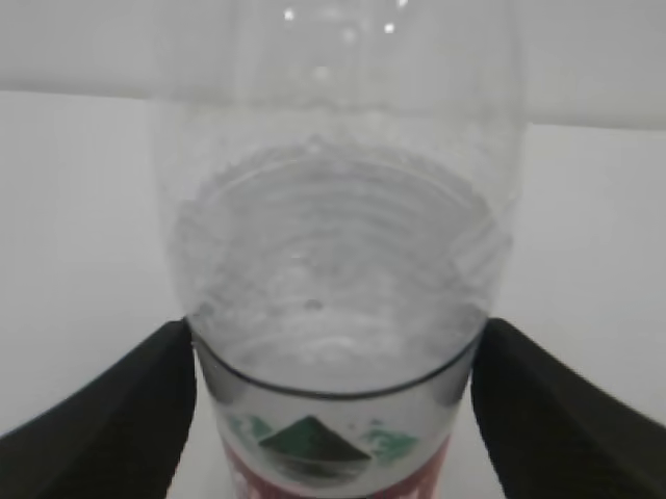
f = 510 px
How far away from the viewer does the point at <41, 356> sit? Around 23.7 cm
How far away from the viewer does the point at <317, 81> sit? Around 41.8 cm
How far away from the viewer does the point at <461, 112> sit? Around 42.2 cm
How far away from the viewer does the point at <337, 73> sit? Around 41.3 cm
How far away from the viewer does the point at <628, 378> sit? Around 22.7 cm
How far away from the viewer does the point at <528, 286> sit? Around 27.1 cm
